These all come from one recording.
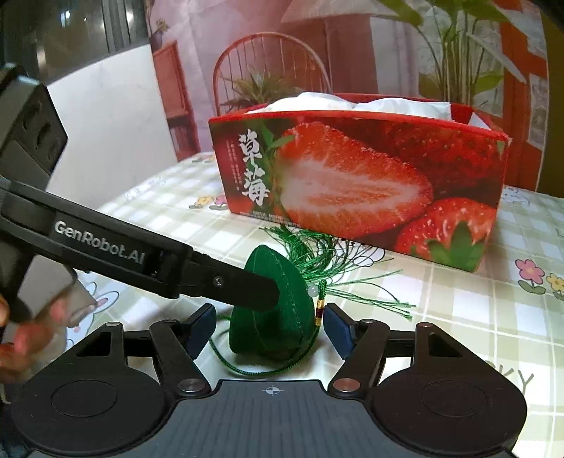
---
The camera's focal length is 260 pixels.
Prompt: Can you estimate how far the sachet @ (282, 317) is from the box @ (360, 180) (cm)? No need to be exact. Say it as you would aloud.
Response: fifteen centimetres

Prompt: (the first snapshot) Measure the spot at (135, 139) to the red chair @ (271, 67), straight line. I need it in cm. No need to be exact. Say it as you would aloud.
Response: seventy-nine centimetres

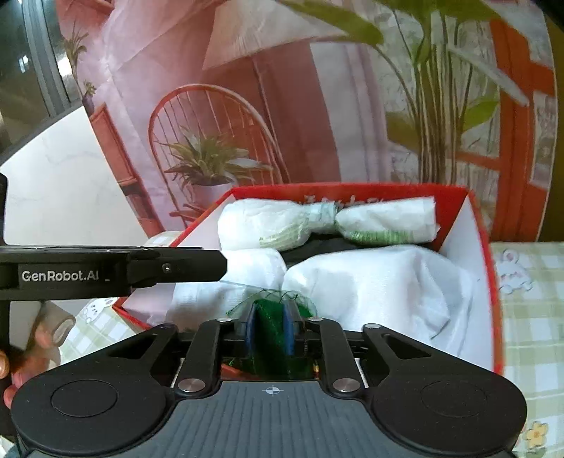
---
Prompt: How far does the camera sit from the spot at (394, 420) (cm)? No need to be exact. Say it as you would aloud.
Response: four centimetres

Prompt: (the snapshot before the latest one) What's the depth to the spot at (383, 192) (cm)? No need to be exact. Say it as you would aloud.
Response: twenty-one centimetres

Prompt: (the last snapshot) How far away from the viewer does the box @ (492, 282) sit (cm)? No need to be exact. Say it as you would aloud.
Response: thirteen centimetres

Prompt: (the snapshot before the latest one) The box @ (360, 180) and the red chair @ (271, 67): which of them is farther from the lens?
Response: the red chair

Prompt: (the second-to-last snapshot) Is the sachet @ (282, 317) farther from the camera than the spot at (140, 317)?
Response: no

